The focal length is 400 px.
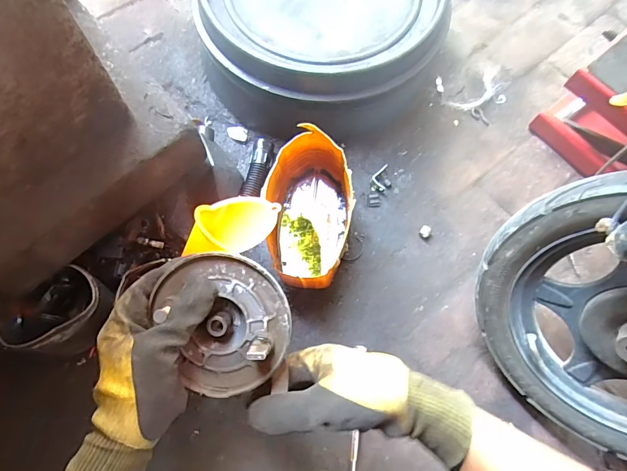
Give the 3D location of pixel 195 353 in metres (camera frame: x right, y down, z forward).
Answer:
(-0.107, 0.108, 0.362)

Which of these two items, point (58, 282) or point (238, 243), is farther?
point (58, 282)

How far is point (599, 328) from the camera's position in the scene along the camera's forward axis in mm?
471

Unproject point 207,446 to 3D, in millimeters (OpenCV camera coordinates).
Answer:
(-149, 295, 557)

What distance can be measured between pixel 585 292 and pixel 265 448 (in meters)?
0.464

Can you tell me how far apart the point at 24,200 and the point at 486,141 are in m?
0.722

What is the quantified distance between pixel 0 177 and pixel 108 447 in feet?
1.048

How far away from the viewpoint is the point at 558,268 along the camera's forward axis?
2.172ft

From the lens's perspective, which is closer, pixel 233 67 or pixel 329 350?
pixel 329 350

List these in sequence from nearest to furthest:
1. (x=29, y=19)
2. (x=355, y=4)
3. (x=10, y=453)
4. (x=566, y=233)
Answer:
(x=29, y=19) → (x=566, y=233) → (x=10, y=453) → (x=355, y=4)

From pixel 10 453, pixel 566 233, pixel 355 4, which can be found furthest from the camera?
pixel 355 4

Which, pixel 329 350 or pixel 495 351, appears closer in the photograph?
pixel 329 350

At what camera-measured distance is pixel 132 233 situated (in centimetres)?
64.5

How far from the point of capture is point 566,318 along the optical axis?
510mm

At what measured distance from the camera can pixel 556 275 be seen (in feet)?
2.171

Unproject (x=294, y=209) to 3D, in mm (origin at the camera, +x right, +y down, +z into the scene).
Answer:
(-32, -43, 668)

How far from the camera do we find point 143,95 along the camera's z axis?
0.530m

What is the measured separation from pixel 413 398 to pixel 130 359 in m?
0.227

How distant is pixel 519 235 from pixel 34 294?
2.187ft

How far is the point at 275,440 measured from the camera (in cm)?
57.1

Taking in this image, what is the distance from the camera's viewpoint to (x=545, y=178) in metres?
0.717

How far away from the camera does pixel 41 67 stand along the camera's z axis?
0.379 metres

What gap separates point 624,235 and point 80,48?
556 millimetres
